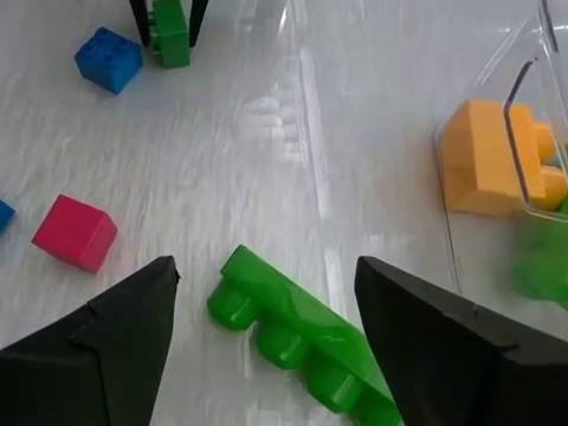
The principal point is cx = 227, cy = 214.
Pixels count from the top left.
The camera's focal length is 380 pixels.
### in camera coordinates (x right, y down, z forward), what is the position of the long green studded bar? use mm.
(32, 59, 190)

